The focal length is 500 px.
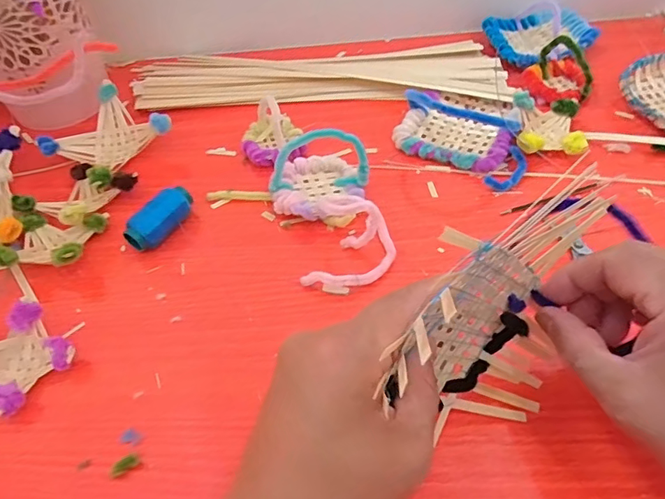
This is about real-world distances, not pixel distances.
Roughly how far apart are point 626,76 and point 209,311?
0.406m

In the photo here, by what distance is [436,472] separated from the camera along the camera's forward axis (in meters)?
0.261

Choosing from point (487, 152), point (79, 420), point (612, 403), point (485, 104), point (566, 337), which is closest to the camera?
point (612, 403)

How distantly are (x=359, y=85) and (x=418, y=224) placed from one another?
17.6 centimetres

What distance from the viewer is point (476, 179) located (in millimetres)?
391

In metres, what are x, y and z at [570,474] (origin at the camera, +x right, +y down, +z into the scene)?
(0.122, 0.116, 0.256)

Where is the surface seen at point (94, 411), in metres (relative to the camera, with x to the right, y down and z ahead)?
(-0.141, 0.096, 0.295)

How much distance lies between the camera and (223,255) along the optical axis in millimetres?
362

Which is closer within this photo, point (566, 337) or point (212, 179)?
point (566, 337)

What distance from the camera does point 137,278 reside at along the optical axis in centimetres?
35.6

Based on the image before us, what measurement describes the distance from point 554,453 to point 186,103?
413 mm

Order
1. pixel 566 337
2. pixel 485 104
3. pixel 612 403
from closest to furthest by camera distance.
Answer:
pixel 612 403 < pixel 566 337 < pixel 485 104

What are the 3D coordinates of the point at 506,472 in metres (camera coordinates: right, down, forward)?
(0.090, 0.116, 0.258)

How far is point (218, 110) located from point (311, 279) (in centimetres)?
22.3

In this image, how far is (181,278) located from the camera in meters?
0.351

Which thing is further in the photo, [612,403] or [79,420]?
[79,420]

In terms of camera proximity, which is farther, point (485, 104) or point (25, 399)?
point (485, 104)

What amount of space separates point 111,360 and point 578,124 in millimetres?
427

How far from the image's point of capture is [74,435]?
287mm

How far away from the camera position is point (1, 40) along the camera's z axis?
39.3 centimetres

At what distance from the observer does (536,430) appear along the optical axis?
10.63 inches

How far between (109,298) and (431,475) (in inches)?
9.49

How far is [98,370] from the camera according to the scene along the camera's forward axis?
0.314 m
